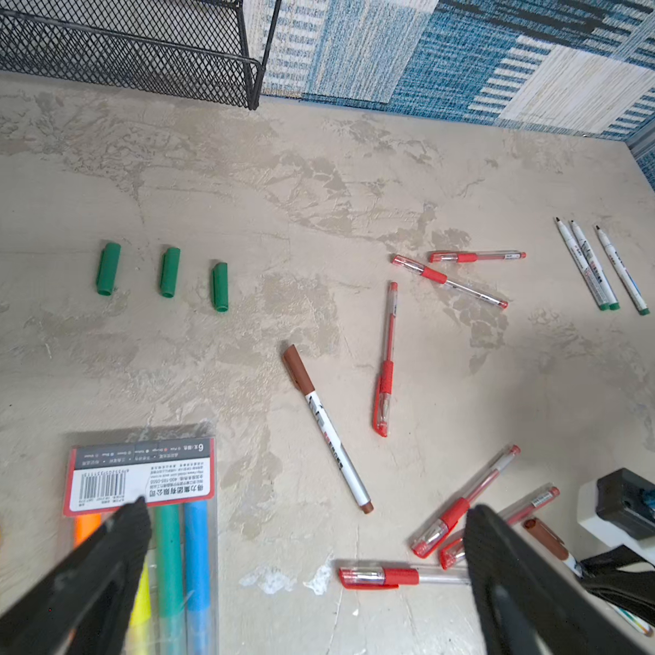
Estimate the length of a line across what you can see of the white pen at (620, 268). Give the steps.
Physical size ≈ 13.7 cm
Edges: (597, 225), (646, 314)
Size in pixels = √((646 - 597)² + (314 - 225)²) = 102 px
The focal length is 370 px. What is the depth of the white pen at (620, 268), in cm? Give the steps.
Distance = focal length · physical size / size in pixels = 370 · 13.7 / 102 = 49.7 cm
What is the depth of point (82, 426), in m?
0.26
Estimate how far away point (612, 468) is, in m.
0.39
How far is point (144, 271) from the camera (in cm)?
31.7
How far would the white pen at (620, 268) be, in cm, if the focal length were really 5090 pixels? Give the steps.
Distance = focal length · physical size / size in pixels = 5090 · 13.7 / 102 = 683.7 cm
